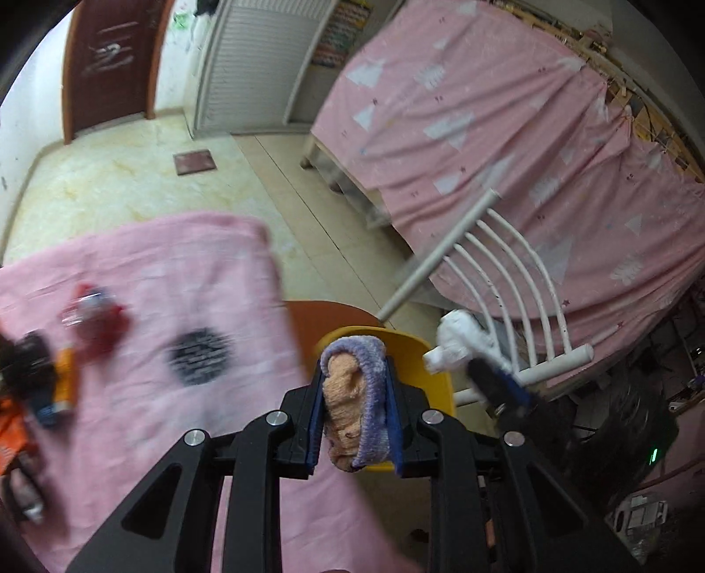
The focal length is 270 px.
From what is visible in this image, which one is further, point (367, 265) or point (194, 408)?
point (367, 265)

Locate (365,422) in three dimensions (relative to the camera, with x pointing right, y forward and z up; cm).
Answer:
(0.4, 9.2, -4.4)

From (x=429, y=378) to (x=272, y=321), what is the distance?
314mm

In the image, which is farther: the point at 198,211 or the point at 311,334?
the point at 311,334

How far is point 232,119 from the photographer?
59.20 inches

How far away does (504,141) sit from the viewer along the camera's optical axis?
0.861 metres

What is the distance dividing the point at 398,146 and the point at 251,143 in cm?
115.0

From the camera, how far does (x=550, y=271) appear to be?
929 mm

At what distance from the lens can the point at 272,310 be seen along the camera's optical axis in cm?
22.8

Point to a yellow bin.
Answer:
(418, 367)

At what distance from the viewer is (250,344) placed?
201mm

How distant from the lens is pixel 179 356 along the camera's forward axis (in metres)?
0.171

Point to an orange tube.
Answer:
(66, 379)

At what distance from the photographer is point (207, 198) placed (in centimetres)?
121.3

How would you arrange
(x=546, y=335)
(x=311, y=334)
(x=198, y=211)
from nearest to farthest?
(x=198, y=211) → (x=546, y=335) → (x=311, y=334)

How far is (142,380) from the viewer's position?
0.484 ft

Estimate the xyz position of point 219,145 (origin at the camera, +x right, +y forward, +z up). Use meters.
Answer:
(-0.938, 1.485, 1.078)

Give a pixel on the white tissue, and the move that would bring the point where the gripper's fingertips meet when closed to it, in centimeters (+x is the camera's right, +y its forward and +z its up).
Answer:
(463,344), offset (7.4, 4.1, 0.5)

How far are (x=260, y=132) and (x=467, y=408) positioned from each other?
2.326 meters

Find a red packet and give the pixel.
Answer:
(95, 322)

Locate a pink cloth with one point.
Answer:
[146, 309]

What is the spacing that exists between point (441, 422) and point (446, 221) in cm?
119.2
